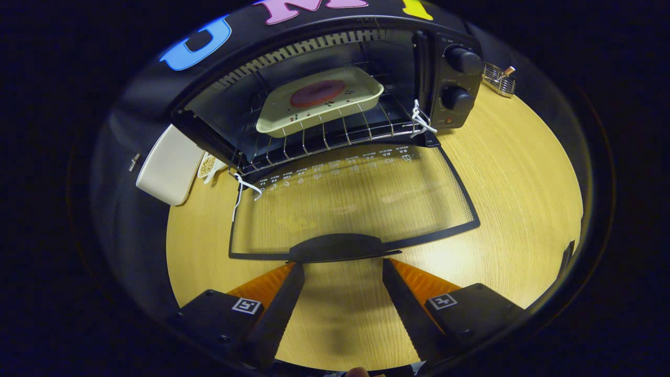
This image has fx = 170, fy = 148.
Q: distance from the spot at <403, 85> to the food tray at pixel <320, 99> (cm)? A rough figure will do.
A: 10 cm
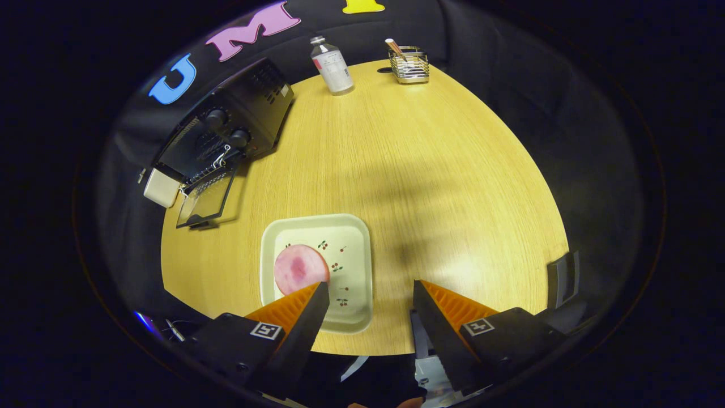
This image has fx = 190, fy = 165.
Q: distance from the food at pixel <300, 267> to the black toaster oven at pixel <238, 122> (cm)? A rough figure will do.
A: 28 cm
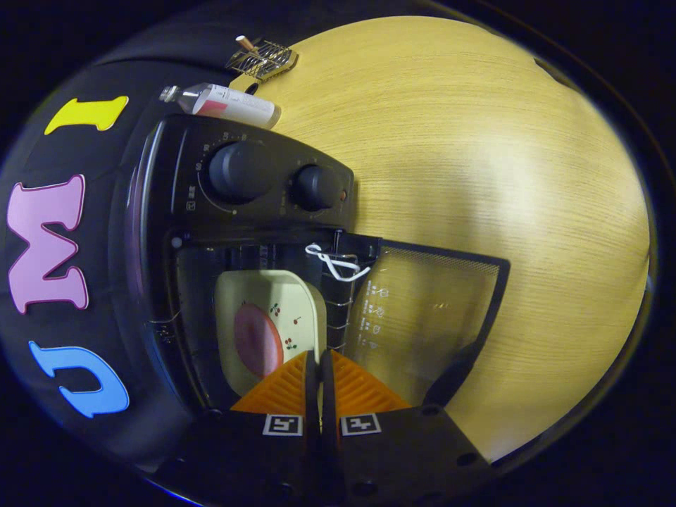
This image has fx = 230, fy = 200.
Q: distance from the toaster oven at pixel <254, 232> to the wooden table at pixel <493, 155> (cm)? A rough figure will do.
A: 22 cm
